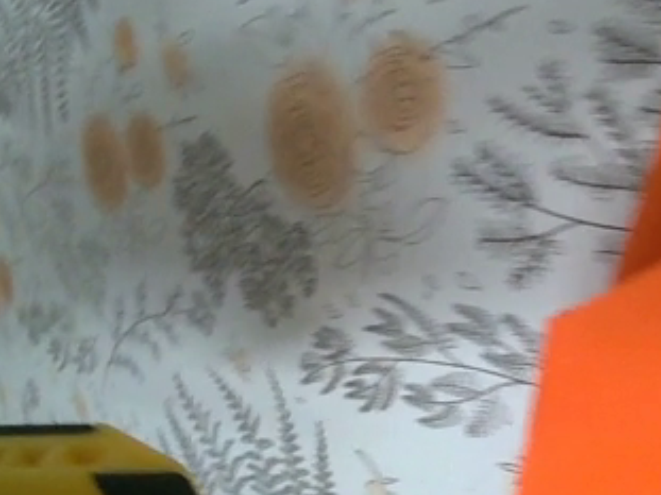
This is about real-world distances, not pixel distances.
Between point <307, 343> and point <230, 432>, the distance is 2.8 inches.
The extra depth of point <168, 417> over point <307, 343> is 3.7 inches.
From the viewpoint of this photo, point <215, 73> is 10.8 inches away.
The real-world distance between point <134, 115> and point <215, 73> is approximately 2.6 inches.
